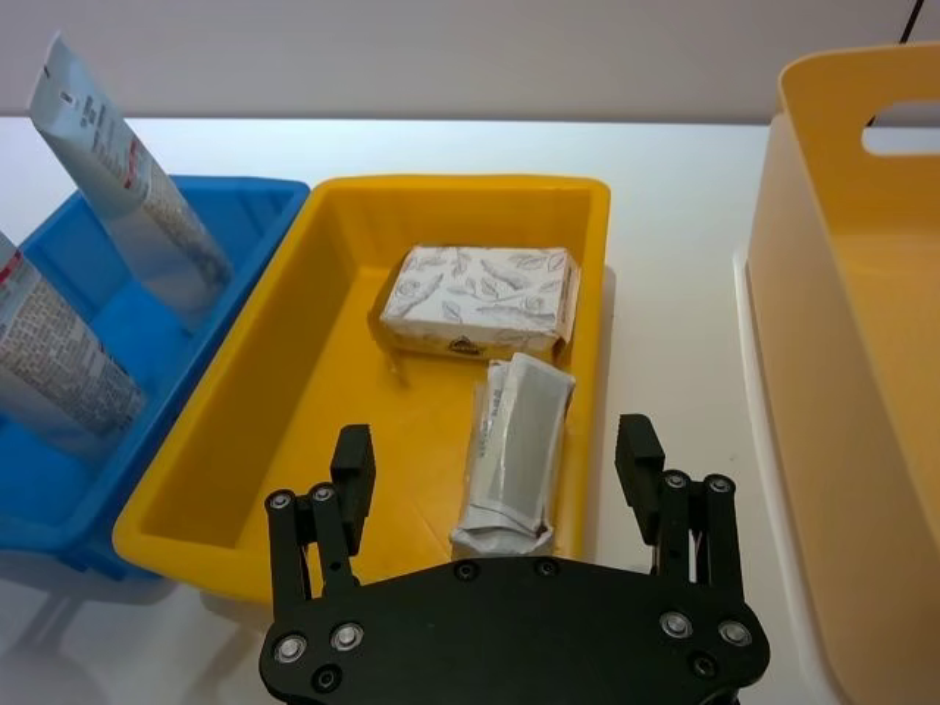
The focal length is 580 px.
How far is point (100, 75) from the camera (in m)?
0.557
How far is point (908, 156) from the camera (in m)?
0.320
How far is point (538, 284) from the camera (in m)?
0.307
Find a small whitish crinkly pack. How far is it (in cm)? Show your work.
Pixel: (516, 453)
Edges: (472, 452), (555, 464)
Size in the image = √((555 - 472)² + (464 - 452)²) = 84 px
Physical size ≈ 2.6 cm
Distance from the camera = focal length · physical size / size in the image = 580 · 2.6 / 84 = 18.0 cm
